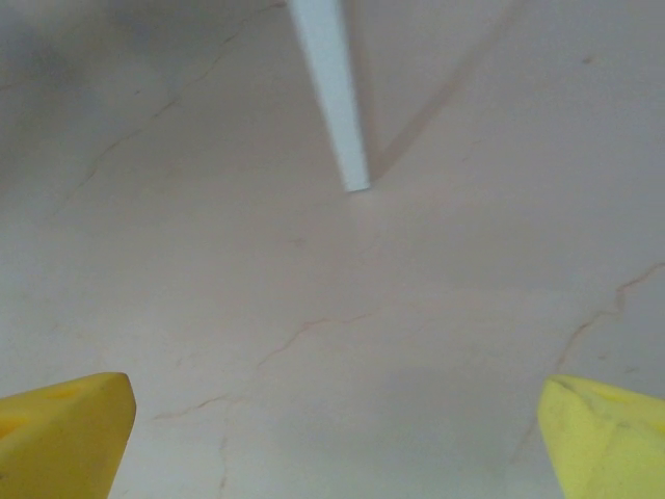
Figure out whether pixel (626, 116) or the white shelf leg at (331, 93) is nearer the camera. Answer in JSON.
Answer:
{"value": "white shelf leg at (331, 93)"}
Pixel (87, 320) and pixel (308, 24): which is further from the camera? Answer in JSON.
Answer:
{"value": "pixel (87, 320)"}
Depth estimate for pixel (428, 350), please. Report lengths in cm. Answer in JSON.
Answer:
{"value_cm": 18.1}
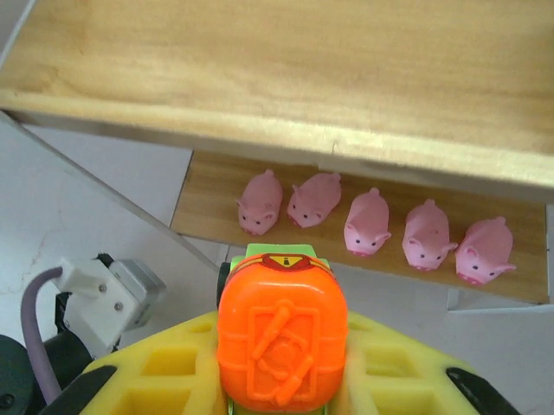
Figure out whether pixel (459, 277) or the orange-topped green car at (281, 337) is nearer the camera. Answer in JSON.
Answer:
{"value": "orange-topped green car at (281, 337)"}
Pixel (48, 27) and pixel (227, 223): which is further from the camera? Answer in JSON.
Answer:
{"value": "pixel (227, 223)"}
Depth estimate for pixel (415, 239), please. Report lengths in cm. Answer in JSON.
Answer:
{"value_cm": 23.6}
